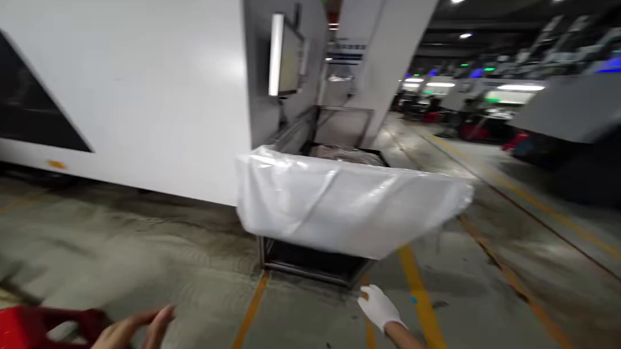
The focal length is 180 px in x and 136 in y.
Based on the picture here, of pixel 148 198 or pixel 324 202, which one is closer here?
pixel 324 202

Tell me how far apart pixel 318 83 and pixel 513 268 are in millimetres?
2703

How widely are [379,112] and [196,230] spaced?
88.86 inches

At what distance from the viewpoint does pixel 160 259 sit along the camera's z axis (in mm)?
1192

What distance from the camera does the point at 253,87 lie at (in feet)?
1.800

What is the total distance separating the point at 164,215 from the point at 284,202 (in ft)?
5.618

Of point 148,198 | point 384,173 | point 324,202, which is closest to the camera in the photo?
point 384,173

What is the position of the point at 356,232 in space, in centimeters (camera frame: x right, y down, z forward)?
(17.8, 30.4, 76.0)

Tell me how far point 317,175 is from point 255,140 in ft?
1.022

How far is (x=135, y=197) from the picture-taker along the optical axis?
174.5cm

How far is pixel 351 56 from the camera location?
157.6 centimetres

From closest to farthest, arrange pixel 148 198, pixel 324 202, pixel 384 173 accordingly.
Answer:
pixel 384 173
pixel 324 202
pixel 148 198

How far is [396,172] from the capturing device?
23.69 inches

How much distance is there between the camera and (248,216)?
80.0 cm

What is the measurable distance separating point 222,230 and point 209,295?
1.825 ft

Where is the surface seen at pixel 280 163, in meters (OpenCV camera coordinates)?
(-0.103, -0.047, 0.589)

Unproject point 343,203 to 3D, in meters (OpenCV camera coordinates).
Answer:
(0.111, 0.136, 0.669)

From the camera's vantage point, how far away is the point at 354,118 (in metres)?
1.949

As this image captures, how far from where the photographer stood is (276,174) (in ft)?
2.016

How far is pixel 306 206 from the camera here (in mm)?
689

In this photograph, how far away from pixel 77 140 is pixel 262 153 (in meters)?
1.168
